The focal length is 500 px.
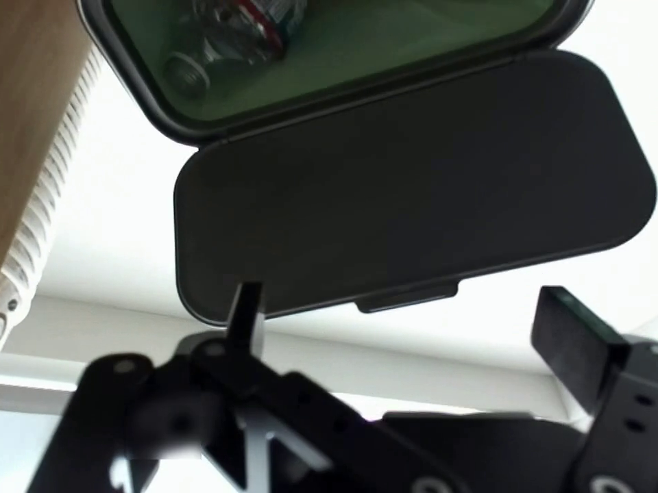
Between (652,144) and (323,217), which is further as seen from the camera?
(652,144)

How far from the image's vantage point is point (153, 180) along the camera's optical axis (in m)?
0.64

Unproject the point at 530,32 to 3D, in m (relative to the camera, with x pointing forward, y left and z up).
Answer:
(0.269, -0.105, 0.112)

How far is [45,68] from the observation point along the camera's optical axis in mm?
242

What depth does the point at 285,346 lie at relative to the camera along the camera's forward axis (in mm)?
981

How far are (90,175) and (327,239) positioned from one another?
50.1 centimetres

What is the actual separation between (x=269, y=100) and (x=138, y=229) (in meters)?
0.48

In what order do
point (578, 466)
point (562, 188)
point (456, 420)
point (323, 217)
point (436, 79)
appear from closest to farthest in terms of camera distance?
1. point (578, 466)
2. point (456, 420)
3. point (562, 188)
4. point (323, 217)
5. point (436, 79)

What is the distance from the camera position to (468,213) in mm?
228

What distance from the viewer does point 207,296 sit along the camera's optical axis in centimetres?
24.3

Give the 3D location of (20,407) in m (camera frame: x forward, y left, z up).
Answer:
(0.810, 0.514, -0.269)

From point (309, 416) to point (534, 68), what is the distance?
0.24 meters

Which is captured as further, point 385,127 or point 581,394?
point 385,127

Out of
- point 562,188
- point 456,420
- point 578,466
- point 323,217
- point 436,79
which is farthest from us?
point 436,79

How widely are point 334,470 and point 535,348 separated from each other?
0.361ft

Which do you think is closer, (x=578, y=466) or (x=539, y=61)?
(x=578, y=466)

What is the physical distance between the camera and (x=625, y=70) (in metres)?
0.55

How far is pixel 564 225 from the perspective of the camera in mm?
214

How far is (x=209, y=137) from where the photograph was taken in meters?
0.30

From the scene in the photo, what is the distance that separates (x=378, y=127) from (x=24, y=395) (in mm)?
831

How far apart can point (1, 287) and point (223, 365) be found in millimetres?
159

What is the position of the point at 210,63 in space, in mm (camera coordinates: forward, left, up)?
(294, 70, 108)

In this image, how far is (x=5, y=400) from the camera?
80.6 cm
